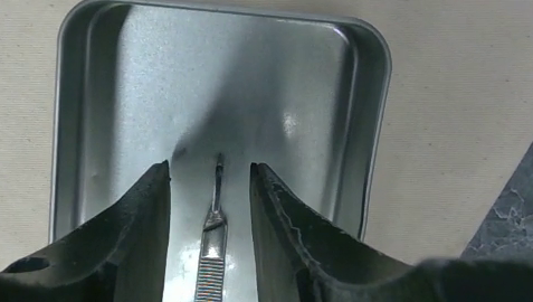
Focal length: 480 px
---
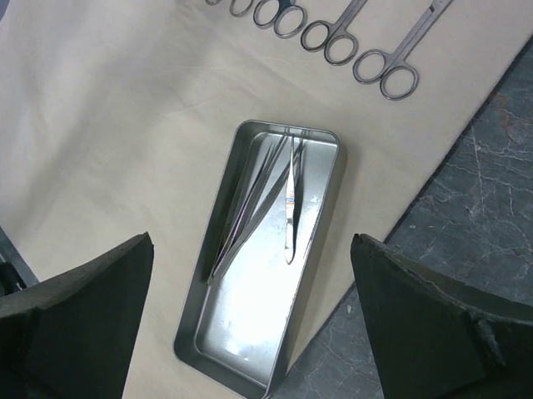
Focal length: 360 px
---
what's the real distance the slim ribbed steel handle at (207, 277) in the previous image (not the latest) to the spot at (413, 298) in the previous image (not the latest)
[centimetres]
14.0

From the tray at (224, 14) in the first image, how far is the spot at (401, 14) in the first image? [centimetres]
5.5

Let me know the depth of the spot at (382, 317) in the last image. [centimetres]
11.5

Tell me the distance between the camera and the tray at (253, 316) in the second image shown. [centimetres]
28.9

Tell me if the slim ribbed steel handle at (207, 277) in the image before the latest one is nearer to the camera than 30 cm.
yes

